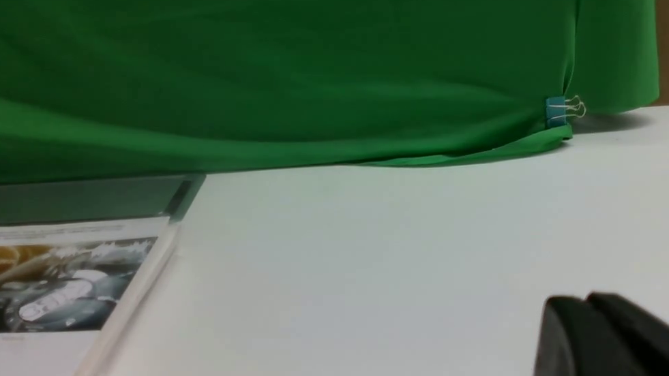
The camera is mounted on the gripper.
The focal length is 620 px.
Which is closest to the camera between pixel 166,50 and pixel 131,368?
=> pixel 131,368
Is pixel 257,125 in excess of 500 mm from the lens?
=> Yes
Between pixel 146,352 and pixel 198,161, how much farther out is the latter, in millimetres? Just the number.
=> 259
How far from the camera would you say pixel 195,1 is, in millimetres? Just the number.
=> 604
